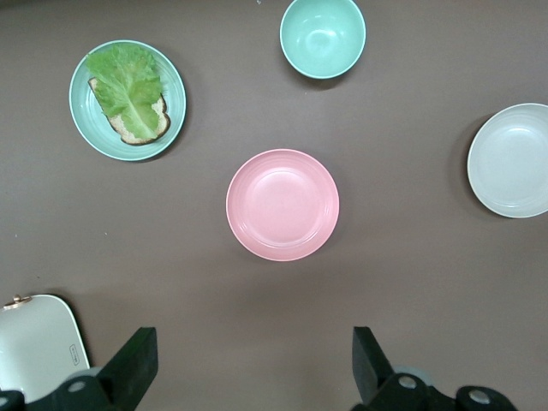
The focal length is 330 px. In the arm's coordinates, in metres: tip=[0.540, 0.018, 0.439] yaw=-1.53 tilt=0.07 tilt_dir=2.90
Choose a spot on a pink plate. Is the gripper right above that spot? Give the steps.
Pink plate: at (282, 197)
Where the gripper would land: (275, 206)
Gap right in the image ~ 0.013 m
Gap up in the image ~ 0.015 m
Image right, in the arm's axes = (cos(yaw), sin(yaw)) = (cos(-1.53), sin(-1.53)) = (0.041, -0.999)
Image up, in the arm's axes = (-sin(yaw), cos(yaw)) = (0.999, 0.041)
Move = gap right * image right + gap up * image up = 0.013 * (0.041, -0.999) + 0.015 * (0.999, 0.041) = (0.016, -0.012) m
Target = tip + move = (0.540, 0.018) + (0.016, -0.012) = (0.556, 0.006) m
Length of the move = sqrt(0.016**2 + (-0.012)**2) = 0.02000 m
Lined up (within 0.02 m)? 0.02000 >= 0.02, so no
